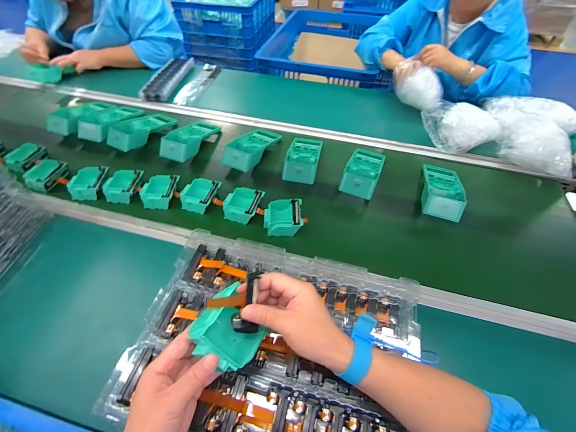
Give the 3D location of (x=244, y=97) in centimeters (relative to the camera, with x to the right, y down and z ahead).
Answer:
(-17.6, -47.8, 109.1)

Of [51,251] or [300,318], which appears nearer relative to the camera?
[300,318]

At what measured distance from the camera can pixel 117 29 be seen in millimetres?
1013

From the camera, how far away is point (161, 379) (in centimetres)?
27.7

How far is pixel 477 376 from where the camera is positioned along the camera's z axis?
2.300ft

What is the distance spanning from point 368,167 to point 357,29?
1.290m

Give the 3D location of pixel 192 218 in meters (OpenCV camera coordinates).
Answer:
(-0.217, 0.005, 0.613)

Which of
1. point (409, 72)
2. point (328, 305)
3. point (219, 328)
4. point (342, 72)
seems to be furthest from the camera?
point (342, 72)

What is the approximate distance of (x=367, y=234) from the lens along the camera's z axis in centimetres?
62.2

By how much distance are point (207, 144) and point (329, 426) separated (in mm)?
713

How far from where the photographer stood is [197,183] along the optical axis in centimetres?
63.7

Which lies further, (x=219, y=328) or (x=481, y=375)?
(x=481, y=375)

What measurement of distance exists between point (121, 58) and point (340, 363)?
1.311 meters

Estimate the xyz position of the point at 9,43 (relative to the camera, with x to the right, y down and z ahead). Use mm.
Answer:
(-1261, -782, 1229)

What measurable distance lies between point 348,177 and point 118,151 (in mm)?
625

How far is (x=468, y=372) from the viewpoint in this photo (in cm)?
72.2

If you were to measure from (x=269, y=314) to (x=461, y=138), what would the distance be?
75.1 centimetres

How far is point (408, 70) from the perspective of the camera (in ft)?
2.908

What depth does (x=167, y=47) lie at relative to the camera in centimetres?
105.7

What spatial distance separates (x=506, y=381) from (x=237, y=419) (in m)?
0.667

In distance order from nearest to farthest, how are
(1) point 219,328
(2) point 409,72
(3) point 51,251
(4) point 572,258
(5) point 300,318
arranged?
(5) point 300,318
(1) point 219,328
(3) point 51,251
(4) point 572,258
(2) point 409,72

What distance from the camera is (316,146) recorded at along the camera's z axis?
0.759 m
